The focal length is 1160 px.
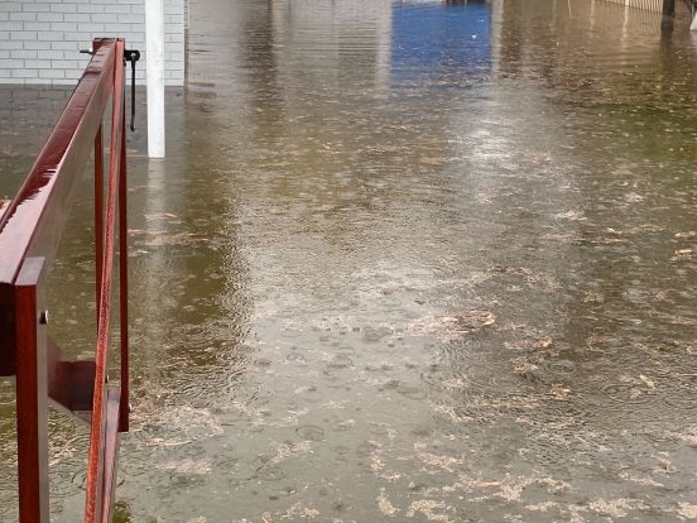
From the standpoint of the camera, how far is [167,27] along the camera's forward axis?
1149 centimetres

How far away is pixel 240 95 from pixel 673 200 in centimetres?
515

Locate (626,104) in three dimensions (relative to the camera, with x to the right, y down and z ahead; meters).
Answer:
(2.80, -1.58, 11.64)

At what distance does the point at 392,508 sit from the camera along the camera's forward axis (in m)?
3.84

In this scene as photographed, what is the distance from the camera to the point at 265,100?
11347 mm

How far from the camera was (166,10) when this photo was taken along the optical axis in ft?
37.6

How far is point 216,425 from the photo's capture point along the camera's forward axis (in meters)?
4.35

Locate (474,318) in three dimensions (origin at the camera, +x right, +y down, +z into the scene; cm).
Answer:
(59, 26, 554)

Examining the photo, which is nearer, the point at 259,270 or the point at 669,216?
the point at 259,270

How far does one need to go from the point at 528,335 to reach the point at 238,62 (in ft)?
31.2

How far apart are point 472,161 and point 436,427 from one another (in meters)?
4.77

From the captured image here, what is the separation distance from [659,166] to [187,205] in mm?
3728

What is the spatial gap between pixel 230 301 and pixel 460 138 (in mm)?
4569

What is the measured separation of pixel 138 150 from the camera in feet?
28.6

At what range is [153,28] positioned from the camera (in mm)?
8195

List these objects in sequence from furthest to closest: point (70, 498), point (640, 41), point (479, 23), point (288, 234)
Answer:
1. point (479, 23)
2. point (640, 41)
3. point (288, 234)
4. point (70, 498)

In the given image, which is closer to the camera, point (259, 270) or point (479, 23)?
point (259, 270)

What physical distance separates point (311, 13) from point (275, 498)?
62.7 ft

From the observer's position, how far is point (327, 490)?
3917 mm

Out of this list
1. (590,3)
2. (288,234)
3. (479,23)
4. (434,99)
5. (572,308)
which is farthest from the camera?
(590,3)

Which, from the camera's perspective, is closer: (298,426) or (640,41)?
(298,426)

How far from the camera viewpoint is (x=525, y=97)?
12.0 metres

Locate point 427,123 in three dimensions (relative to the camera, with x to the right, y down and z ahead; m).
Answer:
(0.71, -1.25, 10.44)
